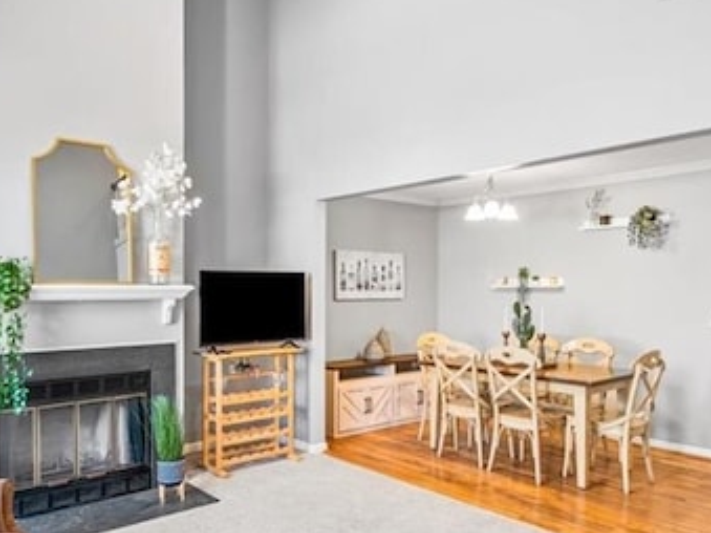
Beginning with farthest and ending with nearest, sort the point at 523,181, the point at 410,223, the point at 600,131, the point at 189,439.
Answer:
the point at 410,223
the point at 523,181
the point at 189,439
the point at 600,131

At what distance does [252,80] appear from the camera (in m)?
5.58

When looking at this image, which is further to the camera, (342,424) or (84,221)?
(342,424)

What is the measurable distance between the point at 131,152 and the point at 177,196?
44 centimetres

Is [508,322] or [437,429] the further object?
[508,322]

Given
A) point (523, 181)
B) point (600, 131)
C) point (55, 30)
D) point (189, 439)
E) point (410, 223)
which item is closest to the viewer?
point (600, 131)

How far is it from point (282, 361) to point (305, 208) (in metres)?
1.31

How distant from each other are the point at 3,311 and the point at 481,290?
500 centimetres

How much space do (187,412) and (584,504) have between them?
304 cm

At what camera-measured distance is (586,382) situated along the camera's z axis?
14.6 feet

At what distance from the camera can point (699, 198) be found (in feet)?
17.9

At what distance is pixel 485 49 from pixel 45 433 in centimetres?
381

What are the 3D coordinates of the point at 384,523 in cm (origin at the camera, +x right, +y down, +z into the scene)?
(17, 153, 364)

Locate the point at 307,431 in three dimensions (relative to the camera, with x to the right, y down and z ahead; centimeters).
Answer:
(-43, 144, 532)

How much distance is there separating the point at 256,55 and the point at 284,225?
158cm

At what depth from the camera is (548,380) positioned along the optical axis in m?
4.66

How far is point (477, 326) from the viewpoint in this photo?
7130 mm

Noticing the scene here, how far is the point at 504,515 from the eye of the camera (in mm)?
3838

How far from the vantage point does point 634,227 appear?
574 centimetres

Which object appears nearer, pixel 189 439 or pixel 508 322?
pixel 189 439

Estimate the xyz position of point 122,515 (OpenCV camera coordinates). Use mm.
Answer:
(-1456, 1551, 3723)

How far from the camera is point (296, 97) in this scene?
5400 mm

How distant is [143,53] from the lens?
4.46 metres
